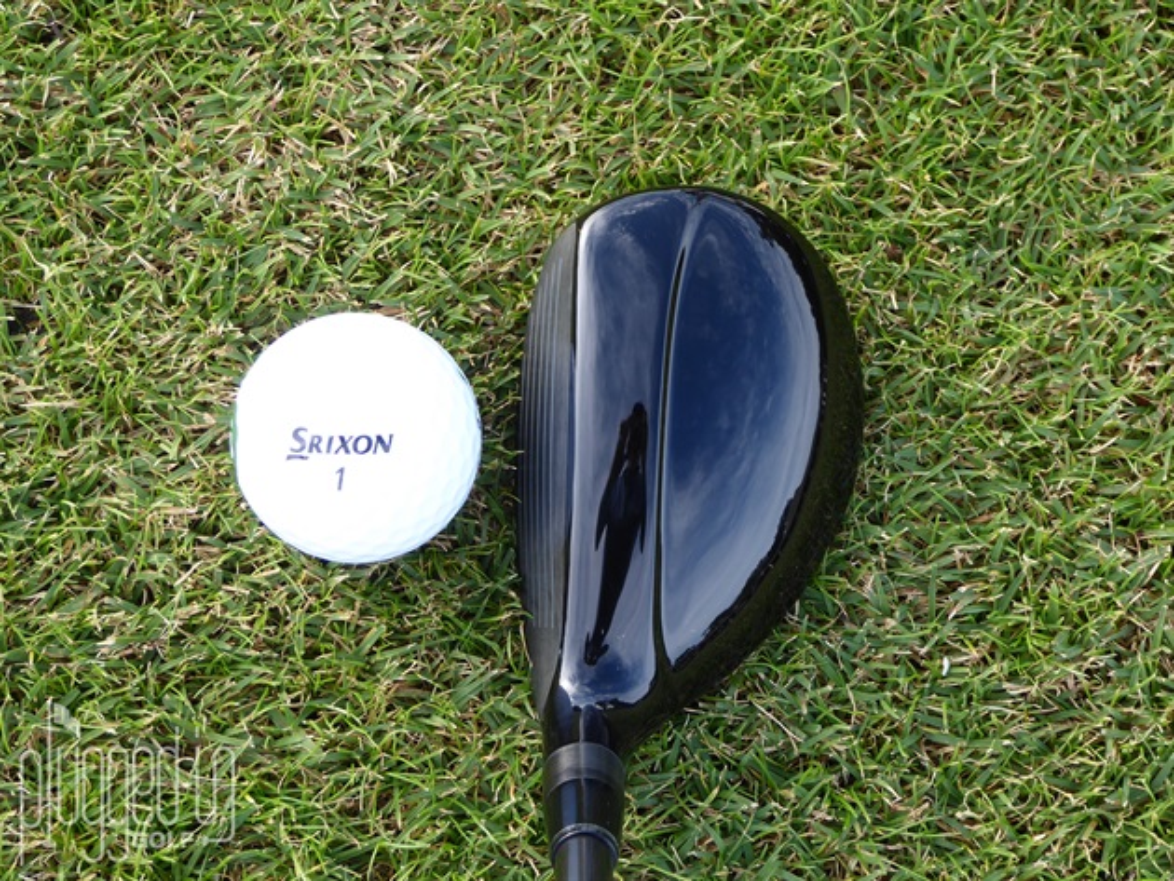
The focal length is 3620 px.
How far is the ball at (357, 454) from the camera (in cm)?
62.1
